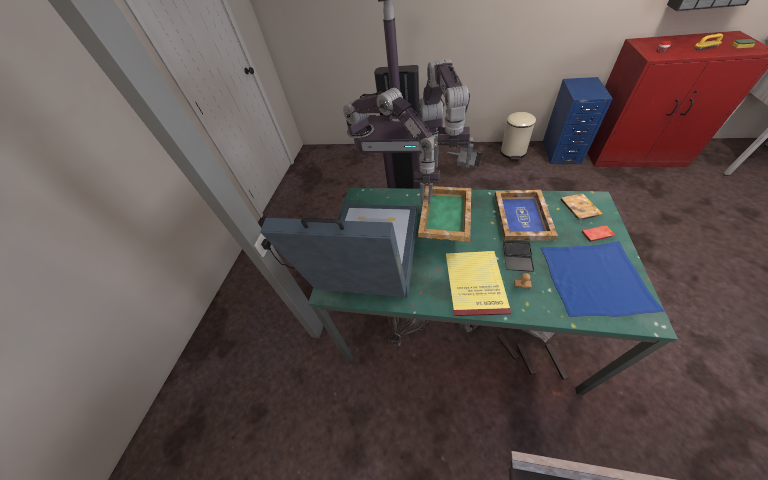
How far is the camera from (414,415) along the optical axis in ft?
5.362

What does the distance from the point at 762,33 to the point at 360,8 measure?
3046 millimetres

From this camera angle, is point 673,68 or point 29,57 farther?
point 673,68

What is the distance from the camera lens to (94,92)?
1464 mm

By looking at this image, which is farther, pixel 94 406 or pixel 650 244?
pixel 650 244

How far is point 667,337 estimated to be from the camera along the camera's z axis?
100.0cm

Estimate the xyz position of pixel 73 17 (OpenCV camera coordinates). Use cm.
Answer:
(-66.9, -48.0, 63.6)

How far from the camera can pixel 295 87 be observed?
307.9 centimetres

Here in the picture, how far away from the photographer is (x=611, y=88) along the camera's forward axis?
8.224ft

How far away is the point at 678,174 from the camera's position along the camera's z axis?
2.561m

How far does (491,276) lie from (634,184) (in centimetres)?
226.0

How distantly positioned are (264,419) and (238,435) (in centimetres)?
15.4

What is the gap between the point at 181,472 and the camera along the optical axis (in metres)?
1.592

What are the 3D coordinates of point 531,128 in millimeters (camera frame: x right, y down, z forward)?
(1364, -1031, 2729)

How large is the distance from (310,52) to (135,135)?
70.16 inches

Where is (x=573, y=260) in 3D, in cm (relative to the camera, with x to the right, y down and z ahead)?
(78.8, 8.5, 122.7)

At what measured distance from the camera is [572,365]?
170.1cm

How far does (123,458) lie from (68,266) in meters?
1.143

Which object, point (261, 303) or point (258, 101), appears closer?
point (261, 303)

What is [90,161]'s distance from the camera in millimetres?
1462

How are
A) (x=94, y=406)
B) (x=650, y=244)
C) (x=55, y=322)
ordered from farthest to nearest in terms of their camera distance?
(x=650, y=244) > (x=94, y=406) > (x=55, y=322)

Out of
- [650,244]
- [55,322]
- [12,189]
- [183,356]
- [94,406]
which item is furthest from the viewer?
[650,244]

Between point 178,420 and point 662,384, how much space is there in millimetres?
2750
